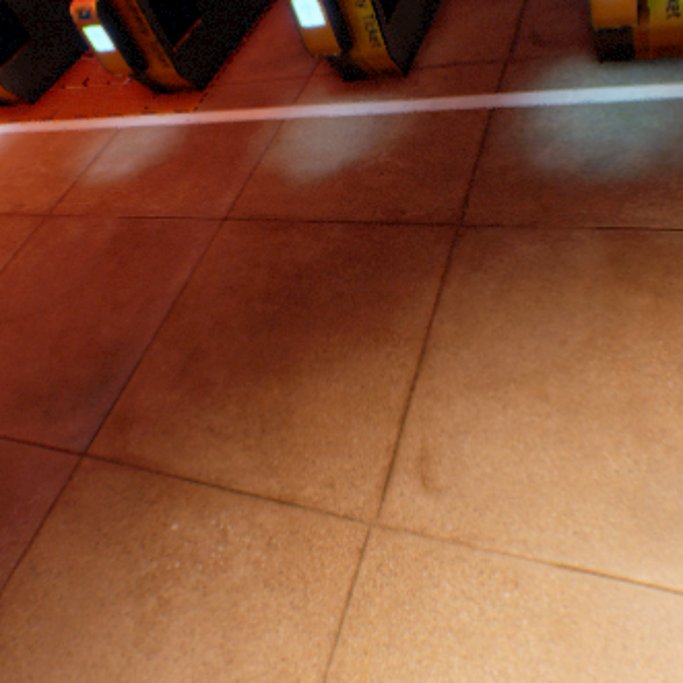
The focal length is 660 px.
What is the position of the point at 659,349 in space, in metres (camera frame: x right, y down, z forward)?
(1.27, 0.01, 2.63)

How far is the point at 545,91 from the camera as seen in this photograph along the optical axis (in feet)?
12.3

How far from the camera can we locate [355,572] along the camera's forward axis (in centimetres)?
257

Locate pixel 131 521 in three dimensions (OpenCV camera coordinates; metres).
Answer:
(-0.88, 0.71, 3.02)

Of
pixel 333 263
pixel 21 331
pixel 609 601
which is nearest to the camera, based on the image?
pixel 609 601

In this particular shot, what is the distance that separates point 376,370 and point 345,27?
2.31 metres

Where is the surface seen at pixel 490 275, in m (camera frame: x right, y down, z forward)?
(0.71, -0.33, 3.11)

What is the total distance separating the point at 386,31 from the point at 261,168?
3.94ft

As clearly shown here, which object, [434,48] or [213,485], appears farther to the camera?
[434,48]

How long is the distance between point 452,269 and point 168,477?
160cm

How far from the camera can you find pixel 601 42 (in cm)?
351

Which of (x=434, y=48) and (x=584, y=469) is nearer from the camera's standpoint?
(x=584, y=469)

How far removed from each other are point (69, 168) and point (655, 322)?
429cm

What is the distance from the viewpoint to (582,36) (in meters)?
3.93

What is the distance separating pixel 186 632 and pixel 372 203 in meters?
2.19

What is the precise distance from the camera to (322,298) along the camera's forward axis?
338 cm

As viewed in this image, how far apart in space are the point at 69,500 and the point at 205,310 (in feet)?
3.51

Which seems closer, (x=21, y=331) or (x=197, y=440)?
(x=197, y=440)

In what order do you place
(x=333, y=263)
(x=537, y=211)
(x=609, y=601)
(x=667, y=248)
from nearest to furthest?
(x=609, y=601), (x=667, y=248), (x=537, y=211), (x=333, y=263)

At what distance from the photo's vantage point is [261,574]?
106 inches

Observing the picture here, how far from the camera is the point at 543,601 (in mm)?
2314

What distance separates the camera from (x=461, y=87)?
4.02 m

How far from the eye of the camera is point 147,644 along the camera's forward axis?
2694mm
